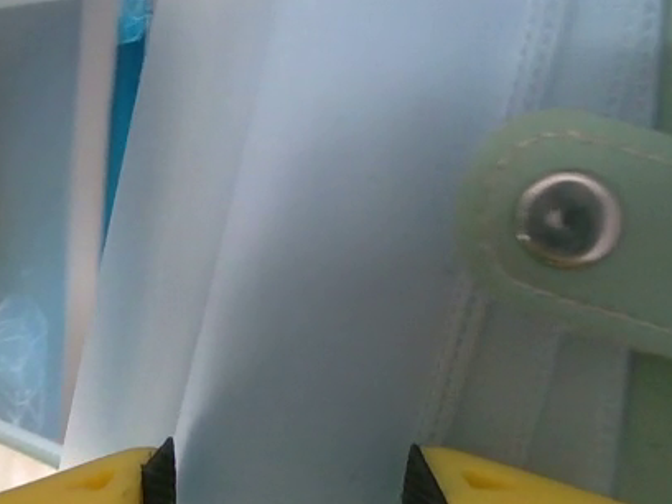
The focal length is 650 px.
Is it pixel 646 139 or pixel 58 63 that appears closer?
pixel 646 139

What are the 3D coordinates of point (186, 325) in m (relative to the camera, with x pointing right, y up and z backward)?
(-0.025, -0.012, -0.106)

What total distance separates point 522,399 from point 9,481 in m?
0.12

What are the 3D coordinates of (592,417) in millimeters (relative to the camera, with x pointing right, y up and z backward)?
(36, -23, -94)

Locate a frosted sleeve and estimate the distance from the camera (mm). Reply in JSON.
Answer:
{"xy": [302, 244], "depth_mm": 100}

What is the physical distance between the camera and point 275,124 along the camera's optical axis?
0.10 m

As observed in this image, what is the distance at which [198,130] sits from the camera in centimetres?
10.3

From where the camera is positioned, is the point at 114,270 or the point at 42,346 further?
the point at 42,346

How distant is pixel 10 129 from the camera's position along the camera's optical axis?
138 mm

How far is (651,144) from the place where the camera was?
0.08m

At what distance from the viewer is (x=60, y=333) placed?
5.16 inches

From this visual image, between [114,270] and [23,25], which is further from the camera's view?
[23,25]

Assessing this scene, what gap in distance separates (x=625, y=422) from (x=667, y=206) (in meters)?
0.03

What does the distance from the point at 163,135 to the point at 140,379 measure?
0.04m

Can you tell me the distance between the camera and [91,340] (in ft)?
0.37

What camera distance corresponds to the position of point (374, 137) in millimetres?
96

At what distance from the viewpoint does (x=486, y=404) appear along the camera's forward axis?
9.7cm

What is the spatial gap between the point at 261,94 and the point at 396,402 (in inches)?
2.02
